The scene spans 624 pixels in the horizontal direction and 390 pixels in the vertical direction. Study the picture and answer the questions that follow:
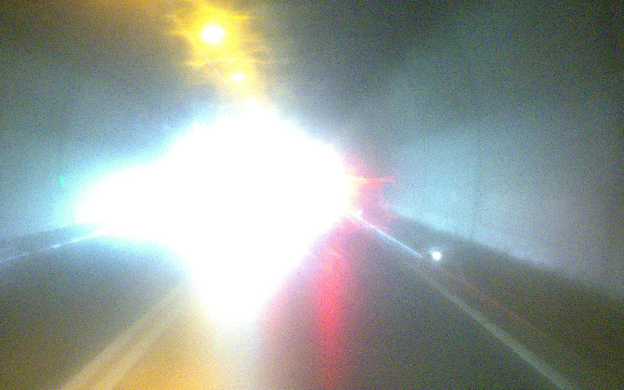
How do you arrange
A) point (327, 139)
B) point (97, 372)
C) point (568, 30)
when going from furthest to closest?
point (327, 139) → point (568, 30) → point (97, 372)

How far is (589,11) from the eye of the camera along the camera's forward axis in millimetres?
13672

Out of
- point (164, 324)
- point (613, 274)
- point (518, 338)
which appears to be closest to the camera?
point (518, 338)

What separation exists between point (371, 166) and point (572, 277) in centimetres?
1213

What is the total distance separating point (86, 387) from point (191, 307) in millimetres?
4822

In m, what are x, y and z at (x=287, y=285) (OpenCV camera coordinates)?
(-0.51, 2.18, 25.84)

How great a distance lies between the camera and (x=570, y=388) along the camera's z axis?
8.18 meters

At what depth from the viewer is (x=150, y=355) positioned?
9.73 metres

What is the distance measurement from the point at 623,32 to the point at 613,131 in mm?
1216

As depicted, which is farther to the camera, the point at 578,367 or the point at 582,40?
the point at 582,40

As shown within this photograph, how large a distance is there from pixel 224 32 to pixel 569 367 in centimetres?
1794

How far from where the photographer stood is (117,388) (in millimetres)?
8209

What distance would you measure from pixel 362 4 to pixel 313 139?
5185 millimetres

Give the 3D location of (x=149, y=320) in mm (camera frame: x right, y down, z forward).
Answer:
(-1704, 1360, 11790)

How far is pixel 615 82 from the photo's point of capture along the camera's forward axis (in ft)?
42.0

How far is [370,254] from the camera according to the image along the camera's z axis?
25.9m

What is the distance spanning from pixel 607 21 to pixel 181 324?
6.02m

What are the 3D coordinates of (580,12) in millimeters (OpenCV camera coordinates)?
(3443, -2251, 14140)

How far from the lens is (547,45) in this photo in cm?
1636

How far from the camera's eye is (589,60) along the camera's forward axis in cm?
1393

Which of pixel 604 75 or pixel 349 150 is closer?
pixel 604 75

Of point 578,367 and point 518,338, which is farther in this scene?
point 518,338

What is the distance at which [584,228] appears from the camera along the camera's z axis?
14.6 metres
